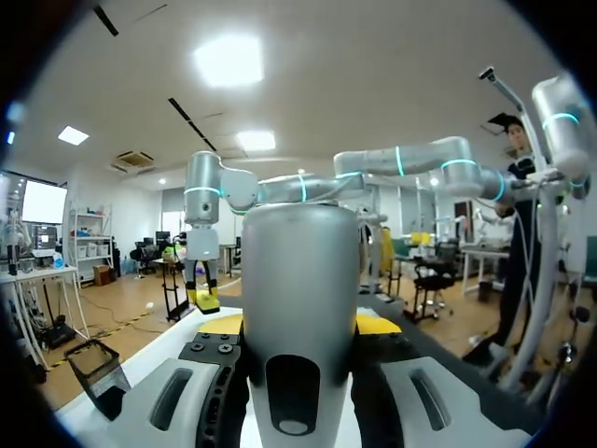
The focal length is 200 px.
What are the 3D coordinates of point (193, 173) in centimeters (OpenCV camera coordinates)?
(-27.9, -14.7, 43.4)

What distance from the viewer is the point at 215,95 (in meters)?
1.760

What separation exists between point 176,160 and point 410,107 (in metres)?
4.367

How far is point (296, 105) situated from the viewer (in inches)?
86.46

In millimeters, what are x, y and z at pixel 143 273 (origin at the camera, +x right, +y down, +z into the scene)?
(-4117, 1111, 3766)

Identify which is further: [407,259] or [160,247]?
[160,247]

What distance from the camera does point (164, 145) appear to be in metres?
2.639

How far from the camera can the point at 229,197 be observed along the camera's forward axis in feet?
1.591

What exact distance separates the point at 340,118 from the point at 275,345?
9.847 ft

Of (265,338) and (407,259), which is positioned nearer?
(265,338)

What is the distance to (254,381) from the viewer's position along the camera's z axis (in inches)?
2.83

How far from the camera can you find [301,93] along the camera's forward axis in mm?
1936

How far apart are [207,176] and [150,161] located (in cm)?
423.9

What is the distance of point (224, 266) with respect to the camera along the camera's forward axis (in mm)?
4781

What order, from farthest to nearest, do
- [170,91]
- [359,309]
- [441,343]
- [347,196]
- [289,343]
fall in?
1. [170,91]
2. [441,343]
3. [347,196]
4. [359,309]
5. [289,343]

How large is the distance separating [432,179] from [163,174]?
6.767 metres

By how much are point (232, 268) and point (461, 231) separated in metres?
5.980

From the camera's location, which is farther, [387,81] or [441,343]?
[387,81]

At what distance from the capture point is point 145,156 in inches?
109.61

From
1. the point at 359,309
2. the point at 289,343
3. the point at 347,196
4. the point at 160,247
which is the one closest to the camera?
the point at 289,343

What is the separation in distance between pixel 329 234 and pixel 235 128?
318.8 cm

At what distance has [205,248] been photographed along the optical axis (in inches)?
16.83

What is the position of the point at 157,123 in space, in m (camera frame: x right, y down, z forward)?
(-2.098, -1.541, 1.942)
